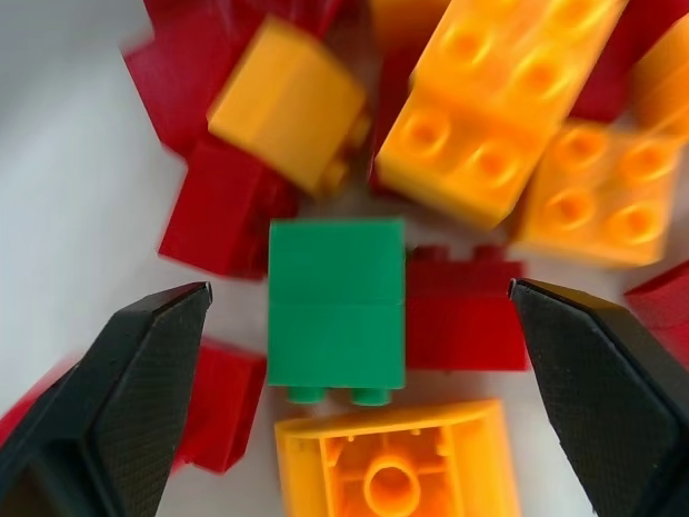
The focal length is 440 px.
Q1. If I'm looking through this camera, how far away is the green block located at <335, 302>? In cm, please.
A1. 9.8 cm.

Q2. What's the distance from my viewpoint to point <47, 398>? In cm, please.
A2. 6.0 cm.

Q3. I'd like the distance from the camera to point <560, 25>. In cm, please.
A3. 8.5 cm.

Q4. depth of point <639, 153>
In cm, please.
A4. 9.7 cm.

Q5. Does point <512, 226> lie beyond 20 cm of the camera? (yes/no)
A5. No.

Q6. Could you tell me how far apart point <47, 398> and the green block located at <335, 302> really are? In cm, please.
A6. 5.6 cm.

